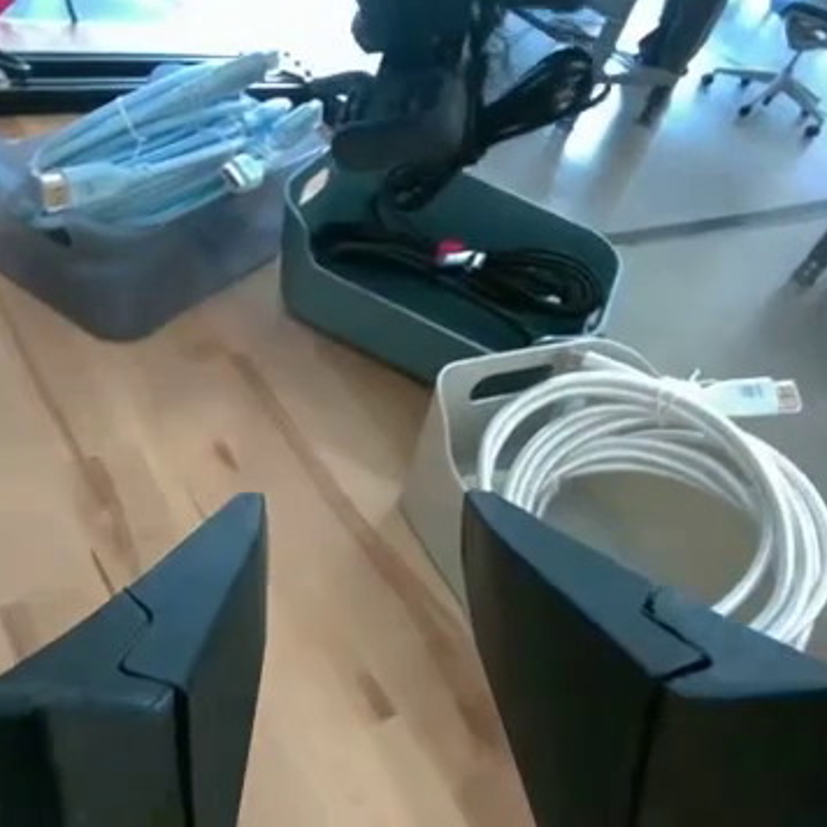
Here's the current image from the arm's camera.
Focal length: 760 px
Q: The white bin at pixel x=672, y=533: nearer than 700 mm to the end effector's fingertips?
a: Yes
b: No
A: a
Q: Is the dark teal bin at pixel x=384, y=312 located on the left relative to the gripper in this image?
a: Yes
b: No
A: b
Q: If the end effector travels 200 mm straight along where it's pointed, does it stop short of the dark teal bin at pixel x=384, y=312?
a: No
b: Yes
A: b
